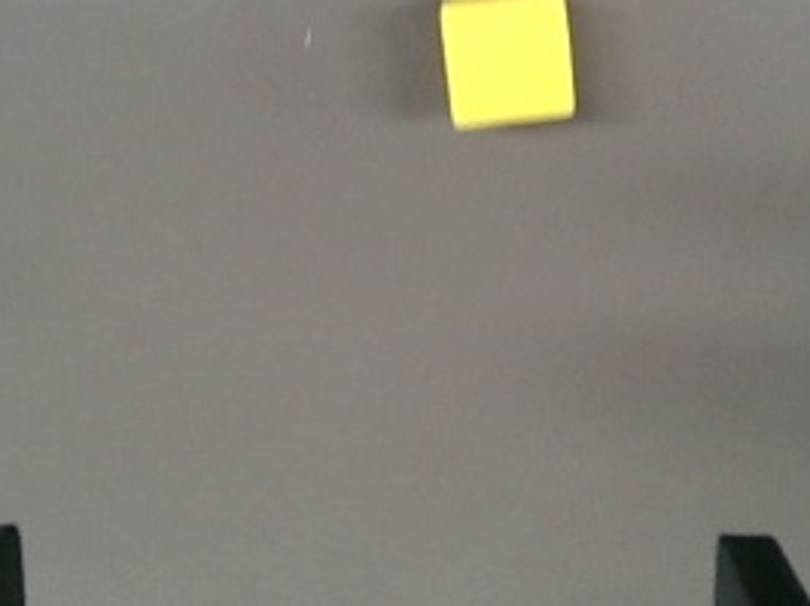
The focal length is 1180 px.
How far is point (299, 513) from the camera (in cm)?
56.4
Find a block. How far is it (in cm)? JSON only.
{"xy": [510, 56], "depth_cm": 48.7}
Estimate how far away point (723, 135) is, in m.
0.519
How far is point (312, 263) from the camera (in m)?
0.537
